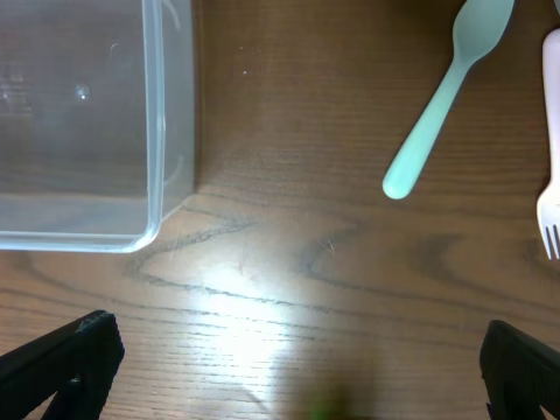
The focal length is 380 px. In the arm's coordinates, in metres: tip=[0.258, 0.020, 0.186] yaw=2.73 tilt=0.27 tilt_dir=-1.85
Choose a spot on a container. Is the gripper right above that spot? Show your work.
Container: pixel (61, 77)
Spot straight below the gripper: (306, 213)
Error right in the picture ≈ -0.185 m
Error up in the picture ≈ 0.101 m
Picture right, in the arm's axes = (cos(yaw), sin(yaw)) = (cos(2.73), sin(2.73)) = (-0.916, 0.400)
Picture up, in the arm's axes = (-sin(yaw), cos(yaw)) = (-0.400, -0.916)
Move = error right × picture right + error up × picture up = -0.185 × (-0.916, 0.400) + 0.101 × (-0.400, -0.916) = (0.129, -0.167) m
Goal = tip + move = (0.258, 0.020) + (0.129, -0.167) = (0.387, -0.147) m
Distance to move = √(0.129² + (-0.167)²) = 0.211 m
Lined up (within 0.02 m)? 0.211 ≥ 0.02, so no
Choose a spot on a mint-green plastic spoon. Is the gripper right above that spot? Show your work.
Mint-green plastic spoon: pixel (481, 22)
Spot straight below the gripper: (306, 213)
Error right in the picture ≈ 0.117 m
Error up in the picture ≈ 0.134 m
Picture right, in the arm's axes = (cos(yaw), sin(yaw)) = (cos(2.73), sin(2.73)) = (-0.916, 0.400)
Picture up, in the arm's axes = (-sin(yaw), cos(yaw)) = (-0.400, -0.916)
Move = error right × picture right + error up × picture up = 0.117 × (-0.916, 0.400) + 0.134 × (-0.400, -0.916) = (-0.161, -0.076) m
Goal = tip + move = (0.258, 0.020) + (-0.161, -0.076) = (0.097, -0.056) m
Distance to move = √((-0.161)² + (-0.076)²) = 0.178 m
Lined up (within 0.02 m)? 0.178 ≥ 0.02, so no
